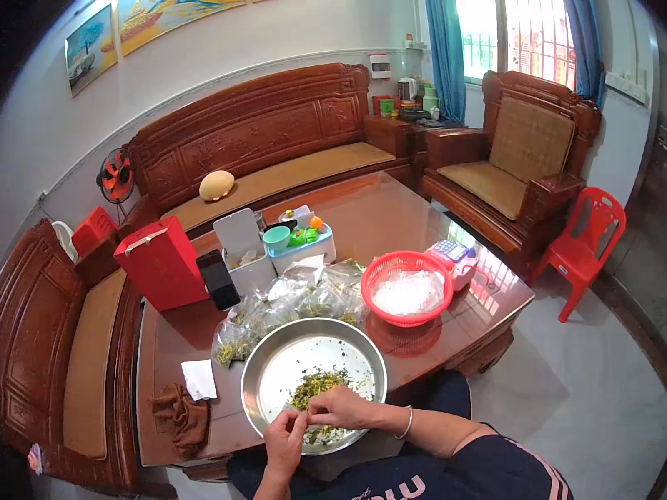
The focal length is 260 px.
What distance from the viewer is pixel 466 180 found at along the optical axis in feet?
4.602

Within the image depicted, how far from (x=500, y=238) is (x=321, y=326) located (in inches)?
43.35

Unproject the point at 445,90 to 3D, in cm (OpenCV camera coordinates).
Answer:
(96.6, -149.0, 183.1)

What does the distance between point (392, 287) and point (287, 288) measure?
0.285 meters

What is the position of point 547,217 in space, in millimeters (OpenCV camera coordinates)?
(1042, -196, 925)

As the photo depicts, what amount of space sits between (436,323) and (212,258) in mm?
672

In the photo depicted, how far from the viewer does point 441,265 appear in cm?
62.2

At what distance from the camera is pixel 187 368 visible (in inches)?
21.96

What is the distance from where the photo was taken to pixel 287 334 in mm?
606

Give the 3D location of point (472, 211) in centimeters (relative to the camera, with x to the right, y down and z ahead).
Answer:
(80.1, -24.4, 131.8)

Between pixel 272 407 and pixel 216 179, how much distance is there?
1620mm

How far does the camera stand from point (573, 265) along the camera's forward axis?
938 mm

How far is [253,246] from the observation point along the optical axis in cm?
84.7

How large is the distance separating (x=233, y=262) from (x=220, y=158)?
1.486 meters

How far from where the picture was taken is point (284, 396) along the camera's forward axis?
51.3 centimetres

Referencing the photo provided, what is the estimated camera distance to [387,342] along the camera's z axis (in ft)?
2.040

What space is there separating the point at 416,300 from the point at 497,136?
1656 millimetres

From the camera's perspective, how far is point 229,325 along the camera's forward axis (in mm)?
659
